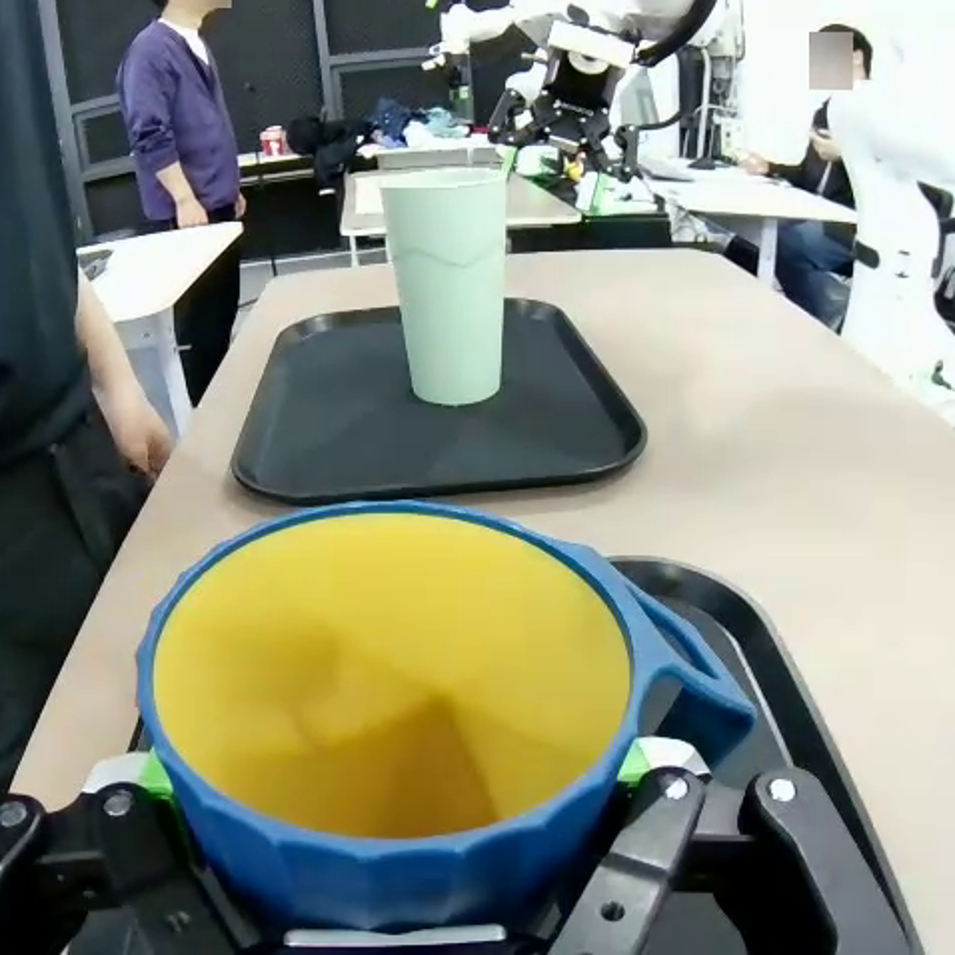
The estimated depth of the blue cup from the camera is 14.8 cm.
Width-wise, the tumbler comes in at 7.5 cm.
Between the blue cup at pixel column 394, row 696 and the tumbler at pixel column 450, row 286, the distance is 37.0 cm.
